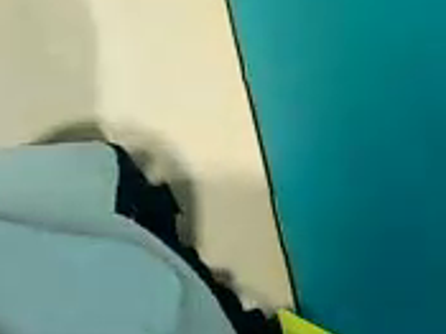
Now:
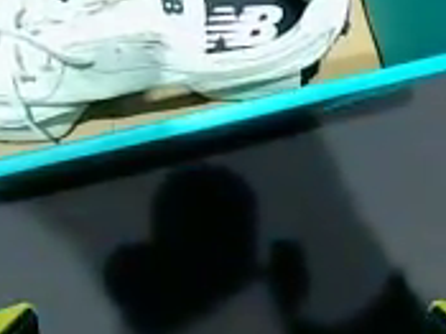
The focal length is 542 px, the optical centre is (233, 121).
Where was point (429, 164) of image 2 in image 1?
out of view
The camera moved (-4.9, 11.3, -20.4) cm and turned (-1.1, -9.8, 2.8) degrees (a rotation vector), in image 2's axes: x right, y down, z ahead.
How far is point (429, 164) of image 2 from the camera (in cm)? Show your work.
In image 1: out of view, so can't triangulate
Depth by eye ~ 41.5 cm
